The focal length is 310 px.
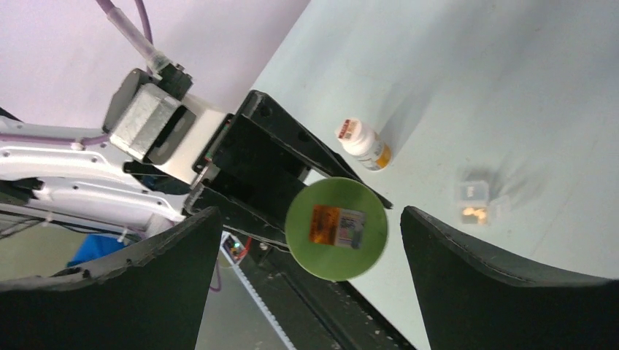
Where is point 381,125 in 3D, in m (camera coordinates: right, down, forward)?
(0.118, -0.087, 0.533)

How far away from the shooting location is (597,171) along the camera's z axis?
349 millimetres

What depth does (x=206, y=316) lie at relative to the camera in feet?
2.00

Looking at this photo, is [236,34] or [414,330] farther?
[236,34]

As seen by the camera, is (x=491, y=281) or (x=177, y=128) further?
(x=177, y=128)

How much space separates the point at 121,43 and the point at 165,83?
22.73 inches

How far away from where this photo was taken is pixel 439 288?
0.345ft

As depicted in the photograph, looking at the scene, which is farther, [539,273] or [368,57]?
[368,57]

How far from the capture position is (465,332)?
88 millimetres

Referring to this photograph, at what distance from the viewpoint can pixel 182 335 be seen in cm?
10.4

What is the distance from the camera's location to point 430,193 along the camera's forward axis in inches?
17.57

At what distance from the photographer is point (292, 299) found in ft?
1.68

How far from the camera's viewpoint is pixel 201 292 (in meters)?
0.12

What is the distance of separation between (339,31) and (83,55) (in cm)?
51.1

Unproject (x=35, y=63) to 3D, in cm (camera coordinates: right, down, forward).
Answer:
(-50.2, -20.6, 56.3)

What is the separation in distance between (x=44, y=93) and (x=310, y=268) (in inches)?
27.68

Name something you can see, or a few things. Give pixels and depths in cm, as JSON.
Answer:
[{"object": "small translucent container", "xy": [477, 202], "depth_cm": 40.6}, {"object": "small white bottle", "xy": [364, 144], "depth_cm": 43.7}]

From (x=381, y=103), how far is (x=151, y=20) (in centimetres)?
49.9
